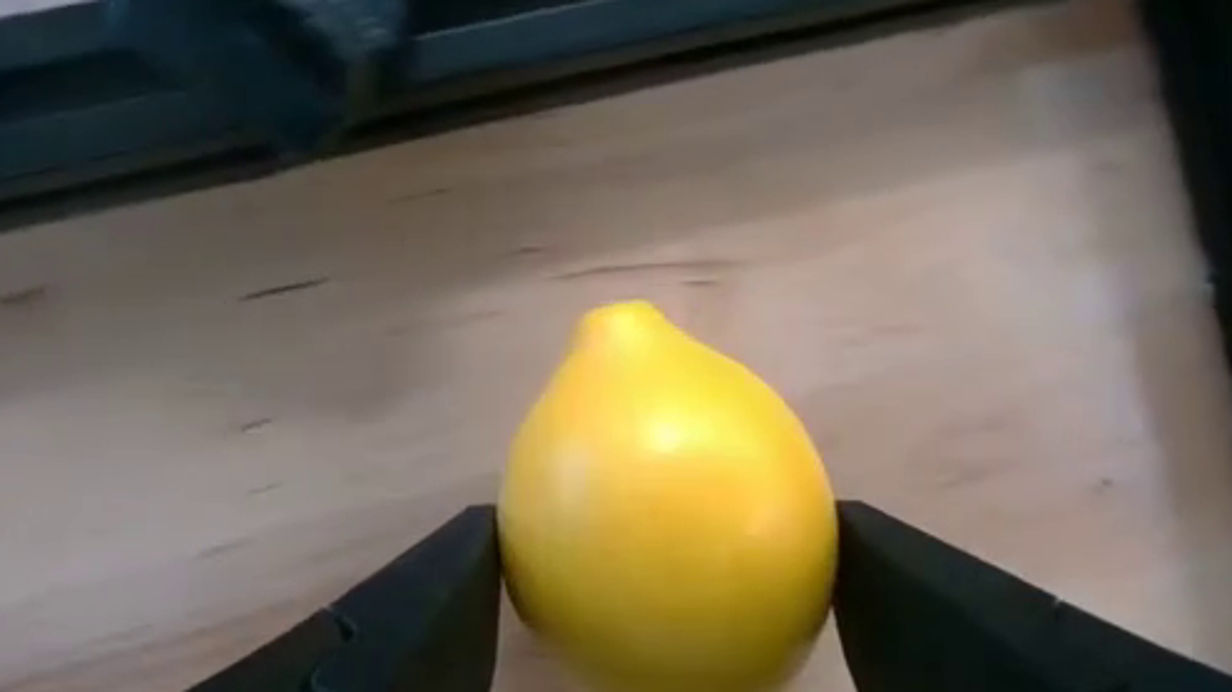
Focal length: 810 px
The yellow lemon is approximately 42 mm in width.
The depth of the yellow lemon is 86 mm.
